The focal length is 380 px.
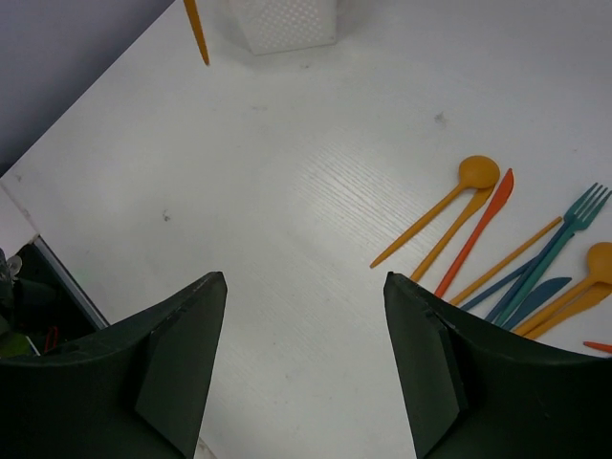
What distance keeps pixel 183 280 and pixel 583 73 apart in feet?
1.68

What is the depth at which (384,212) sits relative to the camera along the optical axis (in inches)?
16.37

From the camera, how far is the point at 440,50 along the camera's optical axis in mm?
467

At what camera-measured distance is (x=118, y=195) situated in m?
0.51

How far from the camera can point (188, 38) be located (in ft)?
1.89

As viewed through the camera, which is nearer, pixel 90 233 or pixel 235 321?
pixel 235 321

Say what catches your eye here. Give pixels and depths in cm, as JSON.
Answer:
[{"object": "red knife", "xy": [483, 225], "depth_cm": 38.5}, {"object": "teal fork", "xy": [572, 218], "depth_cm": 36.7}]

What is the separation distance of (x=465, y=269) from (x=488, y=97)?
0.21m

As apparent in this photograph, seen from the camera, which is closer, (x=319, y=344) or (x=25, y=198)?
(x=319, y=344)

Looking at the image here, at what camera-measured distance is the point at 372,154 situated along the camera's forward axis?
1.450 ft

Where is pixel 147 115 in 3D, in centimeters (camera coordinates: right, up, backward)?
(-22.5, 16.4, -54.5)

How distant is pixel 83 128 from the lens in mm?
566

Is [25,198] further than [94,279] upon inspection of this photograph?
Yes

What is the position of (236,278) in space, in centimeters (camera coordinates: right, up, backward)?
(-7.5, -5.8, -43.0)

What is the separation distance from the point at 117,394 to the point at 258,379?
1.137 feet

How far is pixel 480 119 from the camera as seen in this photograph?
1.397 ft

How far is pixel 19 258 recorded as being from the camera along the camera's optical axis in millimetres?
507

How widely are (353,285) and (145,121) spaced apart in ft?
1.25
